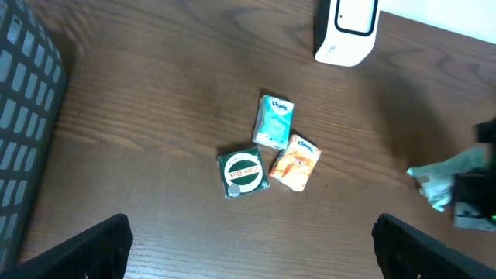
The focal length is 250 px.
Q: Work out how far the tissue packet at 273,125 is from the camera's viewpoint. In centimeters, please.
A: 37.6
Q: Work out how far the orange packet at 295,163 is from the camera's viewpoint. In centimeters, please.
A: 37.5
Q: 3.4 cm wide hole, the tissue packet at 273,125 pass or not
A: no
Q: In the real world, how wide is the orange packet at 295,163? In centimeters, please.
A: 5.3
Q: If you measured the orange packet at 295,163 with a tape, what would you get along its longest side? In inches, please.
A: 3.0
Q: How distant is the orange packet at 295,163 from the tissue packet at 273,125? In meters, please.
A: 0.066
